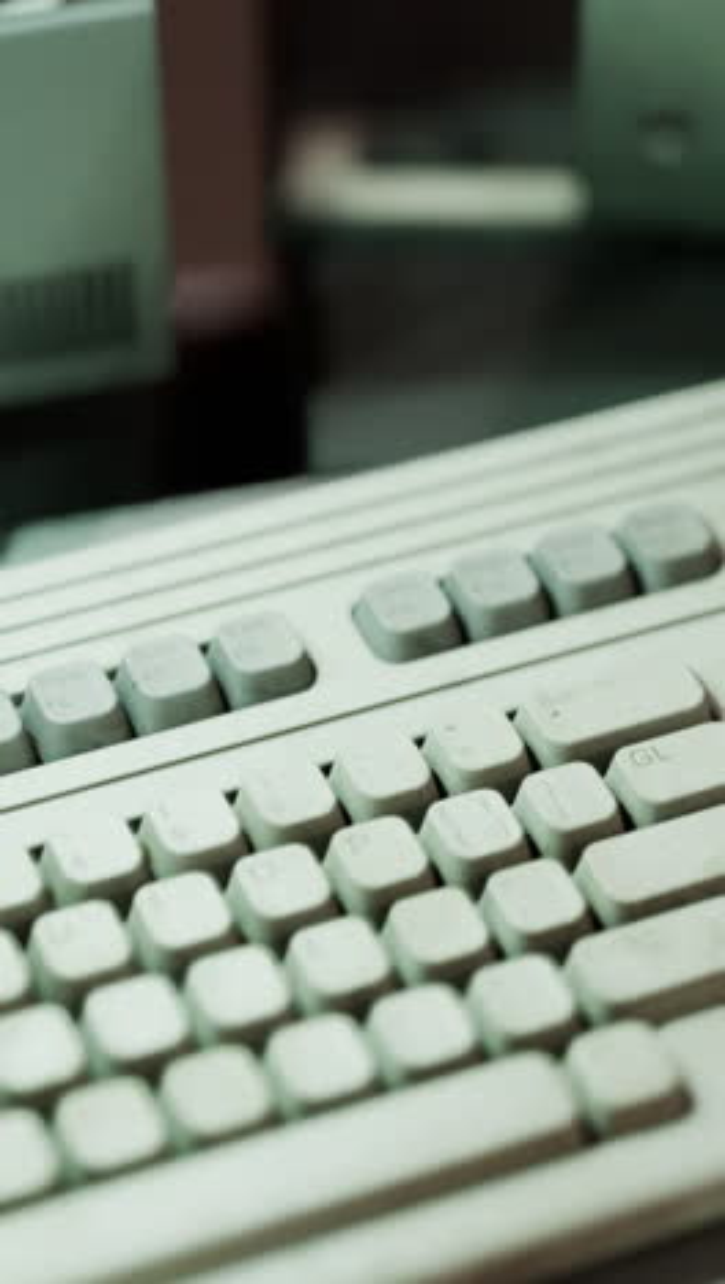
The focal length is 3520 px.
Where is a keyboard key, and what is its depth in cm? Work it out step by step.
Location: (611, 714)
Endpoints: (523, 736), (701, 690)
Apparent size = sqrt((701 - 523)^2 + (736 - 690)^2) = 184 px
Physical size: about 3.4 cm
Distance from the camera = focal length * physical size / apparent size = 3520 * 3.4 / 184 = 65.0 cm
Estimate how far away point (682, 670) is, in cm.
65.7
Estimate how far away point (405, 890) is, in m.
0.623
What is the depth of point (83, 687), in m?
0.650
